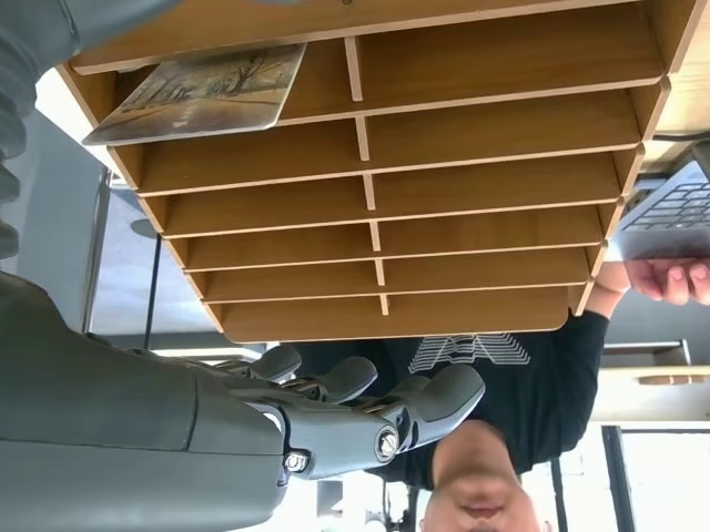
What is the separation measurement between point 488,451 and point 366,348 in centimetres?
24.6

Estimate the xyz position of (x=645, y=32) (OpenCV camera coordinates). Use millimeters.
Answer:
(94, -76, 159)

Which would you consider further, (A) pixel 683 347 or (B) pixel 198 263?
(A) pixel 683 347

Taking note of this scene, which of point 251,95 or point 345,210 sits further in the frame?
point 345,210

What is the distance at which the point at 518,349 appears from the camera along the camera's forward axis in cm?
79.2

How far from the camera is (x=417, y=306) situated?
26.0cm

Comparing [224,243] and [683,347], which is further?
[683,347]

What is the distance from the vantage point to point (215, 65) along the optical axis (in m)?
0.158

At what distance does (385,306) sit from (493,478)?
0.512m

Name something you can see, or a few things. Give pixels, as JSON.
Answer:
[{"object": "rack", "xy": [488, 212]}]

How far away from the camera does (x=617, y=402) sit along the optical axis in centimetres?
247.0

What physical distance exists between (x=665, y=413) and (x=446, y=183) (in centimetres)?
279.2

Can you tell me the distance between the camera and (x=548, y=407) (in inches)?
30.10

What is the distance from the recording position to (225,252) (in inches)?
9.19

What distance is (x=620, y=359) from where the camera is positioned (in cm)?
234.7

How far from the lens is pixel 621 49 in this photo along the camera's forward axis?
15.8cm

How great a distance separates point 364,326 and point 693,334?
2.567 metres

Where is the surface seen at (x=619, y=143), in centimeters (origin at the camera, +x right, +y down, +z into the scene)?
(9.4, -4.4, 17.3)
